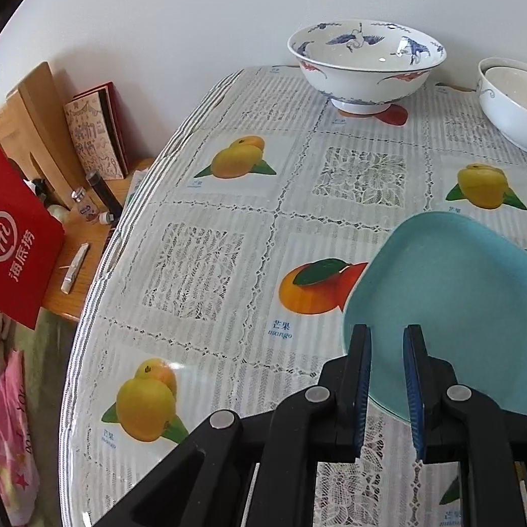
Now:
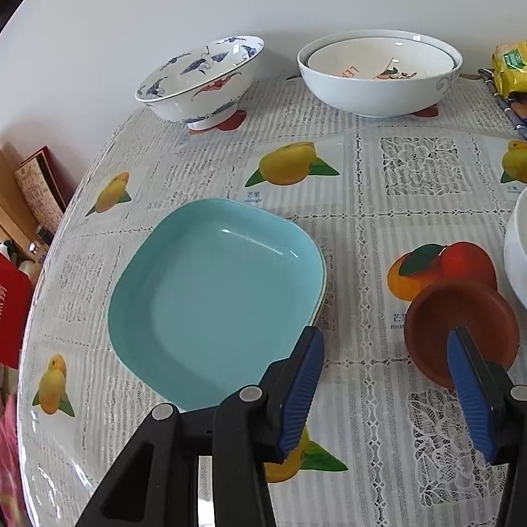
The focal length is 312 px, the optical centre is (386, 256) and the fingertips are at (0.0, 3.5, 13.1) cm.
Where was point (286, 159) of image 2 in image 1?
[483, 181]
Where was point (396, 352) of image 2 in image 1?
out of view
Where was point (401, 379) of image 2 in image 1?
out of view
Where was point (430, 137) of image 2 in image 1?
out of view
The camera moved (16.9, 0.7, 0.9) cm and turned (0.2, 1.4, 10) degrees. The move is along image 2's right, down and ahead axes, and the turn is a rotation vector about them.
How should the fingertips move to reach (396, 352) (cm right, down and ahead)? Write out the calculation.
In image 1: out of view, so can't triangulate
Depth by eye ≈ 19.8 cm
Right of the camera ≈ 0.7 cm
Down from the camera ≈ 6.3 cm
Offset = (right, down, depth) - fingertips = (0.7, 6.3, 19.8) - (0.0, 3.5, 13.1) = (0.7, 2.8, 6.7) cm
Is that point where the fingertips would close? no
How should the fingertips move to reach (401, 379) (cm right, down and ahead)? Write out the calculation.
In image 1: out of view, so can't triangulate
Depth by eye ≈ 18.8 cm
Right of the camera ≈ 1.0 cm
Down from the camera ≈ 7.9 cm
Offset = (right, down, depth) - fingertips = (1.0, 7.9, 18.8) - (0.0, 3.5, 13.1) = (1.0, 4.4, 5.7) cm
Is that point where the fingertips would close? no
